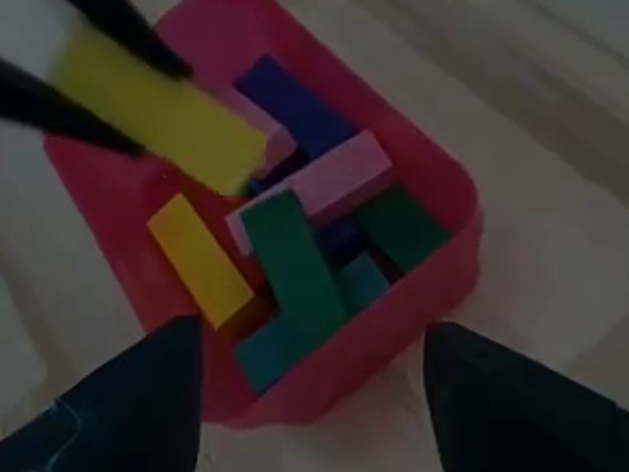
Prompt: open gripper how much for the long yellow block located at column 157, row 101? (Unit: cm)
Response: Around 2.4 cm across.

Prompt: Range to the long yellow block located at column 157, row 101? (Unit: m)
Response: Depth: 0.223 m.

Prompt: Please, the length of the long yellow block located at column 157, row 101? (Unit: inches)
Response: Roughly 2.8 in at its longest.

